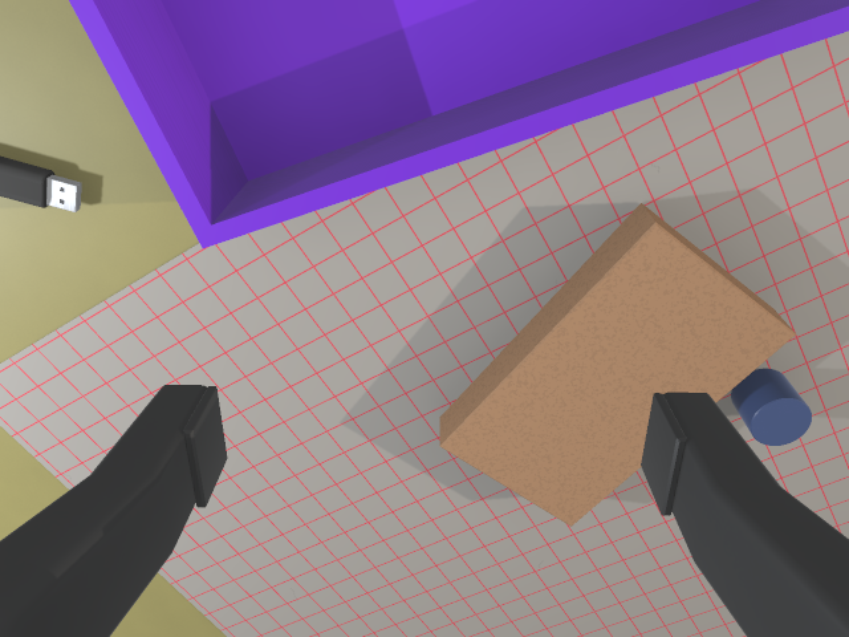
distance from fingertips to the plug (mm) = 228
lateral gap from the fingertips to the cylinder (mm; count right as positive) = 146
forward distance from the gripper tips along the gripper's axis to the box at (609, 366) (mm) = 149
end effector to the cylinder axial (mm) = 148
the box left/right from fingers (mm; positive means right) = 74
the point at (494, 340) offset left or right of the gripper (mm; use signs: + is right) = 27
